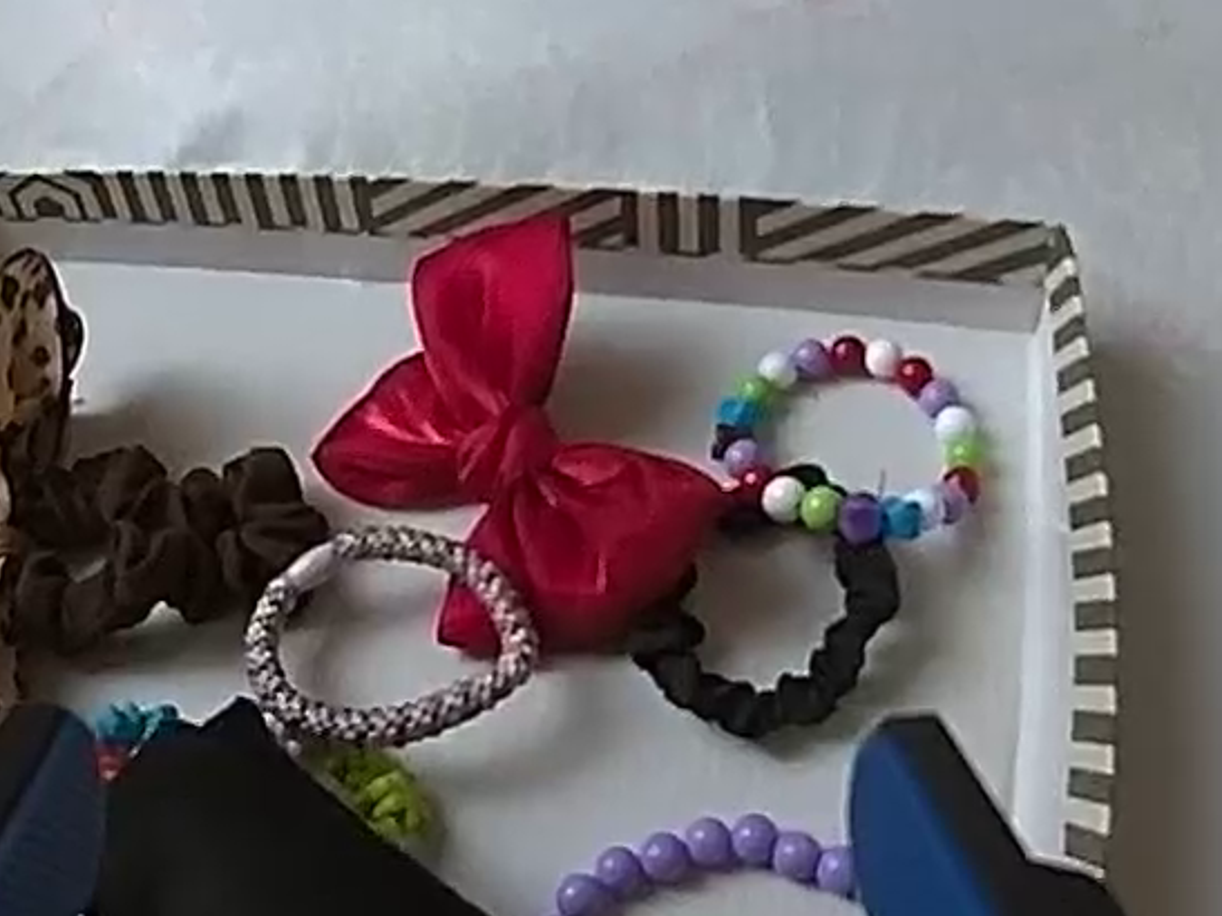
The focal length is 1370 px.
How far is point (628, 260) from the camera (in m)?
0.35
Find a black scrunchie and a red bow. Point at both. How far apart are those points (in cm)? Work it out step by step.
Black scrunchie: pixel (121, 539), depth ≈ 30.6 cm
Red bow: pixel (593, 528), depth ≈ 28.7 cm
Difference in the image plane ≈ 10.6 cm
Depth difference = 30.6 - 28.7 = 1.9 cm
Total distance = √(difference in the image plane² + depth difference²) = √(10.6² + 1.9²) = 10.8 cm
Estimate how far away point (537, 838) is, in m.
0.26
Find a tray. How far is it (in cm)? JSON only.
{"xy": [233, 296], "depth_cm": 38.0}
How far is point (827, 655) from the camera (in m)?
0.27
